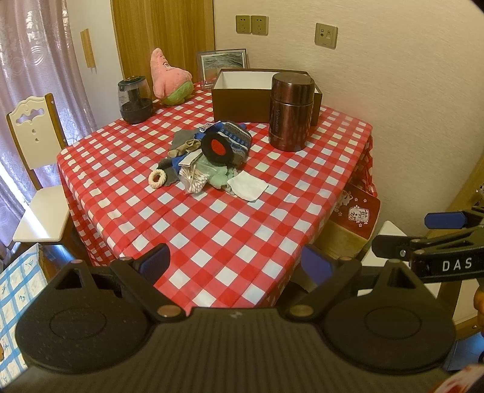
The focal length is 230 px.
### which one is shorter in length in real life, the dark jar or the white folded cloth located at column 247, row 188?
the white folded cloth

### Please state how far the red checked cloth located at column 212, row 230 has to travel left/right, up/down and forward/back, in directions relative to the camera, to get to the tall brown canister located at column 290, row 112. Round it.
right by 0.18 metres; up by 0.27 metres; forward by 0.10 metres

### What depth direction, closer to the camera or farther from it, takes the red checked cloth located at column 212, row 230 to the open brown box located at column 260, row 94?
farther

